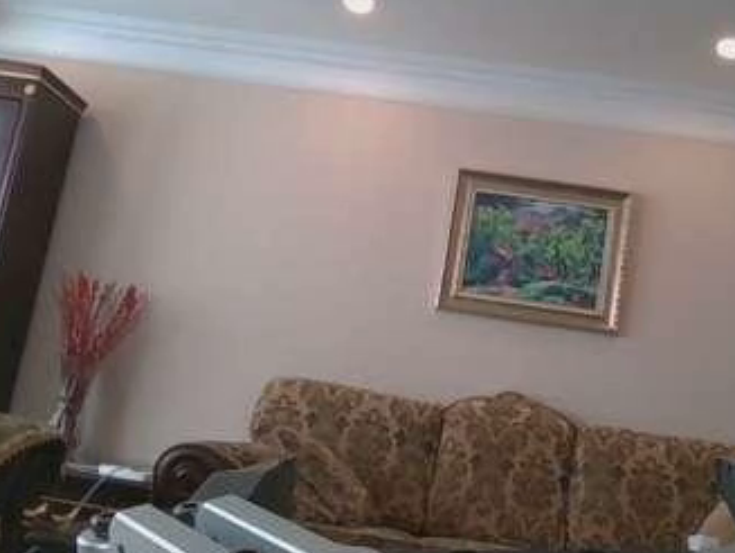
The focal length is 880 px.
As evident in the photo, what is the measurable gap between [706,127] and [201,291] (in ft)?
7.620

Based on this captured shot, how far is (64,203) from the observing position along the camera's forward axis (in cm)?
404.9

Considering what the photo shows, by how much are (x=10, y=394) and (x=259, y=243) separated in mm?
1221

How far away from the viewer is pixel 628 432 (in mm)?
3316

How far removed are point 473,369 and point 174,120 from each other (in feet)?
5.738

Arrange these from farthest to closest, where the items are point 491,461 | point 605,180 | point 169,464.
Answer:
point 605,180, point 491,461, point 169,464

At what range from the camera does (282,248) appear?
3.882m

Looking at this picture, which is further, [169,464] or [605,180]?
[605,180]

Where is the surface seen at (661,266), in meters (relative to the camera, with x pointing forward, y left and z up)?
(3.645, -1.257, 0.044)

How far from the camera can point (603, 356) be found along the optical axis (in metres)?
3.608

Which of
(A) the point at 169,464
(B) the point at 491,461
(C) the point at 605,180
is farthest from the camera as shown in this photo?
(C) the point at 605,180

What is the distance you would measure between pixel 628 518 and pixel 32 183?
8.999 feet

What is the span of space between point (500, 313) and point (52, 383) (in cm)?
193.0

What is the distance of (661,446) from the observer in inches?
127.66

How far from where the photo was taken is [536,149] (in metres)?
3.820

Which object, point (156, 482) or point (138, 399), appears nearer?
point (156, 482)

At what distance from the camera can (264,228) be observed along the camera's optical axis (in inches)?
153.96

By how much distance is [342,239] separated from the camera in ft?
12.642

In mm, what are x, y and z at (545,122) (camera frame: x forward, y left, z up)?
(3839, -789, 685)

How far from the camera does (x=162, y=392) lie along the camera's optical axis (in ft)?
12.549

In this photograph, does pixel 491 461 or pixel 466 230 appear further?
pixel 466 230

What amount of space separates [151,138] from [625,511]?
2.583 metres

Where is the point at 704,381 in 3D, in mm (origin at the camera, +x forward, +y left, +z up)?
(3529, -1401, -436)
